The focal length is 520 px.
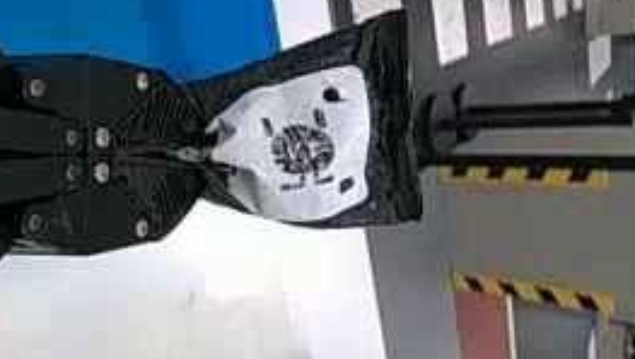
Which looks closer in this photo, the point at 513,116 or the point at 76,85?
the point at 76,85

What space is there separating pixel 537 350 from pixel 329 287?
4241mm

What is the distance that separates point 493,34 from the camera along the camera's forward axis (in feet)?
10.54

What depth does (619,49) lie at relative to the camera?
8.52 m

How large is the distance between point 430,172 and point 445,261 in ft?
1.66

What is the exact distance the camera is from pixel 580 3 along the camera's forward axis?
5.44m

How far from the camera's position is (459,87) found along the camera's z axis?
2.76 m

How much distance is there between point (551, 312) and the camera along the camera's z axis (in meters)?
4.54

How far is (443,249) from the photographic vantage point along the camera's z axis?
8.695 ft

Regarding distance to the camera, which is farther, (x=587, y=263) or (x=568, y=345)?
(x=568, y=345)

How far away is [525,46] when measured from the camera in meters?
3.79

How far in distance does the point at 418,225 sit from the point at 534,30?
2.45 meters

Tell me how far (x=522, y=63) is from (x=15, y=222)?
4005mm

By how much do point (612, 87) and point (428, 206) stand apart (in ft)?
22.33

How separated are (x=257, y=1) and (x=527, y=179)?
217.4 centimetres

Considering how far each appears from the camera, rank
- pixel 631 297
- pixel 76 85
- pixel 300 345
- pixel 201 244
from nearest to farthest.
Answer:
pixel 76 85 < pixel 201 244 < pixel 300 345 < pixel 631 297

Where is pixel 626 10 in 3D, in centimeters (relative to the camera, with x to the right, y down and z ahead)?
(368.7, -202.0, 578.7)

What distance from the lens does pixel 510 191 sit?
7.866 feet

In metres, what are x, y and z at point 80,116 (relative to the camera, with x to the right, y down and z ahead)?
(-0.077, -0.021, 0.178)

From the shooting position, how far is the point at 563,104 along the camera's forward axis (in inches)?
87.06

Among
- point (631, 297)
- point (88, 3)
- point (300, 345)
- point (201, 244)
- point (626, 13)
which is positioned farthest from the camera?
point (626, 13)

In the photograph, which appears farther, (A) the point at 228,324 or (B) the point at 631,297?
(B) the point at 631,297

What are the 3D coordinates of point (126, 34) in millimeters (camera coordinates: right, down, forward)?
(-140, -108, 397)
